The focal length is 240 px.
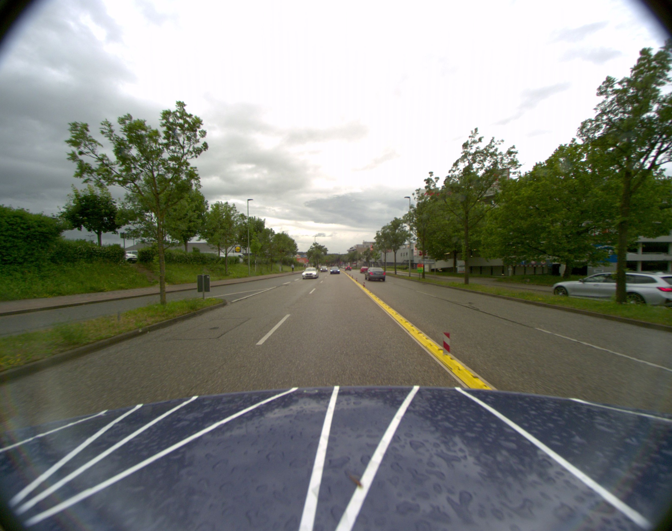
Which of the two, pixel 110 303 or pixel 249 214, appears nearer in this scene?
pixel 110 303

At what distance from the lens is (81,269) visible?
547 inches

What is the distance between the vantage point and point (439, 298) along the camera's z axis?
12.3 m

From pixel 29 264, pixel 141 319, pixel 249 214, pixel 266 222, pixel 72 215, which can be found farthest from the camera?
pixel 266 222

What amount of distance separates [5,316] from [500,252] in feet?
100

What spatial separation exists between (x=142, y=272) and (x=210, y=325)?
1585 centimetres

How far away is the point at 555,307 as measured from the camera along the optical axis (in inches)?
357

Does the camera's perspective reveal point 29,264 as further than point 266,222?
No

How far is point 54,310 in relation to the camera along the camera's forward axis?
8467mm

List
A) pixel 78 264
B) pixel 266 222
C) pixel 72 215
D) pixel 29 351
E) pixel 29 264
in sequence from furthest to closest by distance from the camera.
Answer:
pixel 266 222, pixel 72 215, pixel 78 264, pixel 29 264, pixel 29 351

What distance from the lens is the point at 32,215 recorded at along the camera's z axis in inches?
466

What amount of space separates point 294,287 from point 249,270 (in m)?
15.0

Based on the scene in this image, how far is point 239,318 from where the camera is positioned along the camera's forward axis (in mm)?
8057

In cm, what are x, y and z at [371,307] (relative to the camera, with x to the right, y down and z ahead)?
(133, 153, 916)

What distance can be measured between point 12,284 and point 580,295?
25432mm

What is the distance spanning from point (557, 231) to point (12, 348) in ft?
90.3

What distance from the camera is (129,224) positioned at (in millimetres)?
16043

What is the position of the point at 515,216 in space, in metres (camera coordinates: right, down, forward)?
(17.37, -5.01, 23.08)

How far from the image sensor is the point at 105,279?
14.4 metres

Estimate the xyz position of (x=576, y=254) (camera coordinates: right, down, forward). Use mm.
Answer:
(19620, -1143, 19343)

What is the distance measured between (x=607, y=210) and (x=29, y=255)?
116 ft

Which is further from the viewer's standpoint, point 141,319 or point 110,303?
point 110,303

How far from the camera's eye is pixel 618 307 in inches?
302
